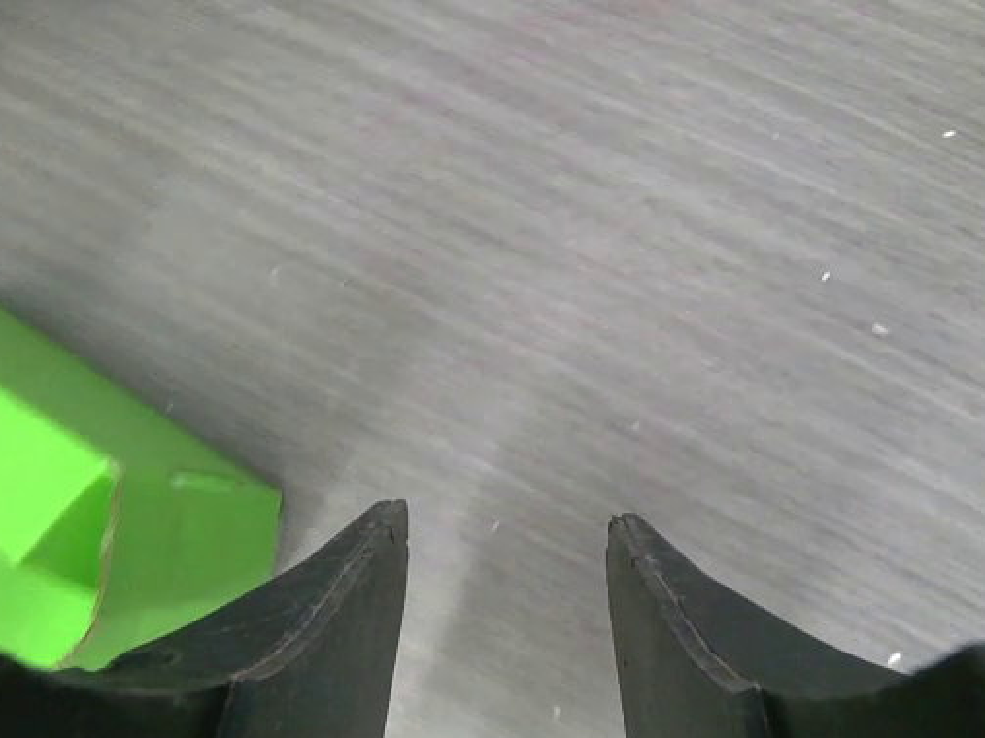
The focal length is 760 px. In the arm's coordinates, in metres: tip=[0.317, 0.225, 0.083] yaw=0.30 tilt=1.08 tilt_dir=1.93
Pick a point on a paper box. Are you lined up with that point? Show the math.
Paper box: pixel (68, 527)
Where the gripper would land if it went straight down: (531, 546)
Gap right in the image ≈ -0.077 m
Gap up in the image ≈ -0.002 m
Image right, in the arm's axes = (cos(yaw), sin(yaw)) = (cos(0.30), sin(0.30)) = (0.955, 0.296)
Image up, in the arm's axes = (-sin(yaw), cos(yaw)) = (-0.296, 0.955)
Move = gap right * image right + gap up * image up = -0.077 * (0.955, 0.296) + (-0.002) * (-0.296, 0.955) = (-0.073, -0.025) m
New position = tip + move = (0.317, 0.225) + (-0.073, -0.025) = (0.244, 0.200) m
Distance to move = sqrt((-0.073)^2 + (-0.025)^2) = 0.077 m
Lined up (within 0.02 m)? 0.077 >= 0.02, so no
